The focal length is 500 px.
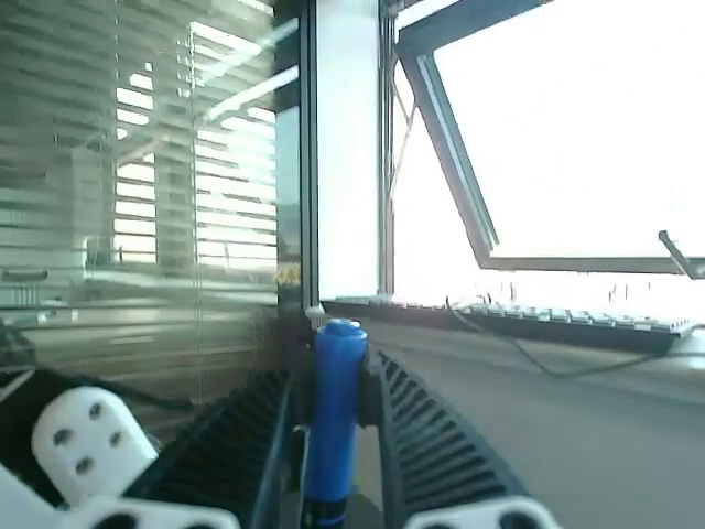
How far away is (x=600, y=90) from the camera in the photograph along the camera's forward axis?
80.7 centimetres

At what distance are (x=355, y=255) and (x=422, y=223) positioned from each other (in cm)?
19.5

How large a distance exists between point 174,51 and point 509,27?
1.845ft

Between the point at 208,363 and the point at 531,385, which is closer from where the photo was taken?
the point at 531,385

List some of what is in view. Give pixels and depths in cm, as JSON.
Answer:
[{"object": "blue pen", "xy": [332, 424], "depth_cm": 12.6}]

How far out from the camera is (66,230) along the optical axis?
62.8cm

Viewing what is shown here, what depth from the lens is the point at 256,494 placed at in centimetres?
7.9

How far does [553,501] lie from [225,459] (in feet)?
1.712

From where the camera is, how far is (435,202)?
3.424 ft

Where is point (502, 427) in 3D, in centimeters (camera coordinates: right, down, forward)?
(15.4, 18.1, 55.5)

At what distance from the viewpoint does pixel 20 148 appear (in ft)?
1.961

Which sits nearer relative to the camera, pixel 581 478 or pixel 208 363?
pixel 581 478

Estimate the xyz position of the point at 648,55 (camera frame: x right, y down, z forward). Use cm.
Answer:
(42.6, -31.4, 74.6)

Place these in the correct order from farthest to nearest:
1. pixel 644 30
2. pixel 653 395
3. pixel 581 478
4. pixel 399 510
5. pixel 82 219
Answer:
pixel 644 30 → pixel 82 219 → pixel 581 478 → pixel 653 395 → pixel 399 510

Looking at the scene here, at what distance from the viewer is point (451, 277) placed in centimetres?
107.3

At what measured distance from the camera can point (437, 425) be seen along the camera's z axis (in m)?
0.097

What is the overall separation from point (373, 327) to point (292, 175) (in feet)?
1.007

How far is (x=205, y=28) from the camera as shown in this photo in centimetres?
75.9
